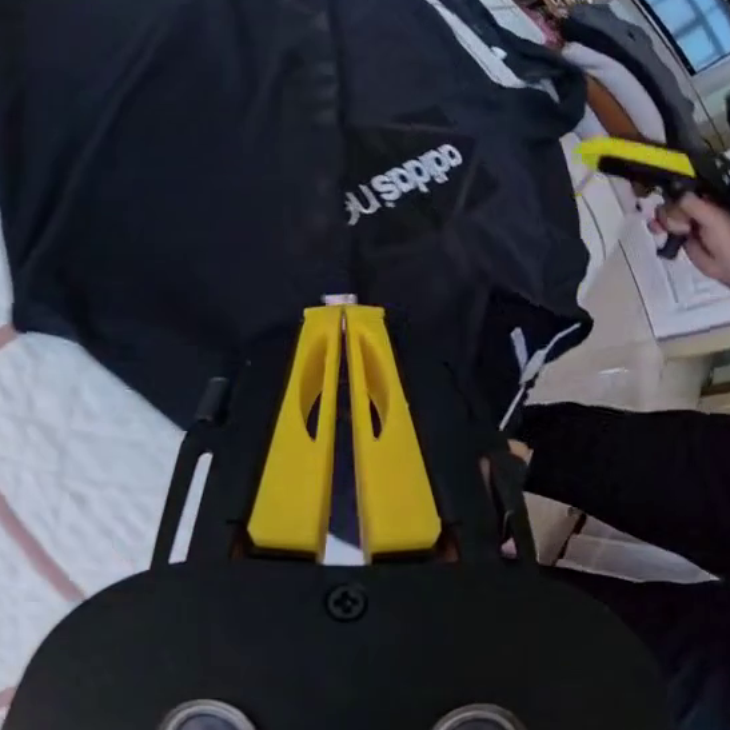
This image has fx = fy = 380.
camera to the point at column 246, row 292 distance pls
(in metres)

0.268 m.

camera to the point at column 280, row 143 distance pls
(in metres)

0.301 m.

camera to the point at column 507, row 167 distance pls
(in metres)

0.425 m.

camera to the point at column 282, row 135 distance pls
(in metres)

0.302 m.

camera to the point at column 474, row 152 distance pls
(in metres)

0.408 m.

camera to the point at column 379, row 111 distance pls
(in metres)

0.360 m.

